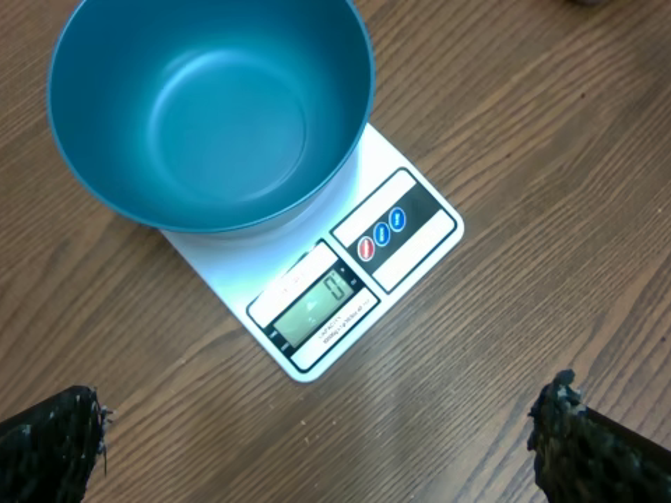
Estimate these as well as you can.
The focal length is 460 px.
For the fingertips to be even with the blue bowl seen at 210,91, the arm must advance 24.2 centimetres.
For the fingertips to be even with the white scale seen at 309,277, the arm must advance 18.3 centimetres.
Relative to where the jaws point in the wrist view, the blue bowl seen at 210,91 is 3.6 centimetres up.
Lining my fingers up with the blue bowl seen at 210,91 takes a sideways move of 7.3 centimetres to the left.
The horizontal offset in the image from the tool tip to the white scale seen at 309,277 is 0.8 centimetres to the left.
